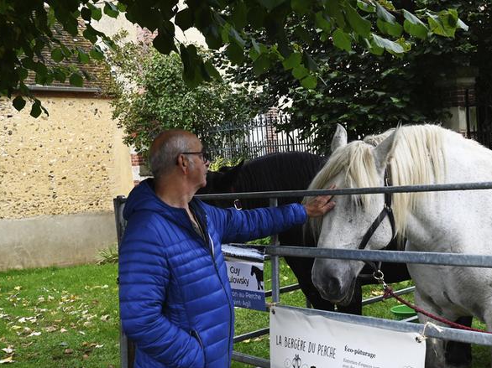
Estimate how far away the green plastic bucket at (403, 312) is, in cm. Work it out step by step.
Edge pixels: (392, 313), (414, 309)
Physical size ≈ 20.8 cm
Size in pixels = √((414 - 392)² + (313 - 309)²) = 22 px
Focal length ≈ 660 px
Distance = focal length · physical size / size in pixels = 660 · 20.8 / 22 = 624.0 cm
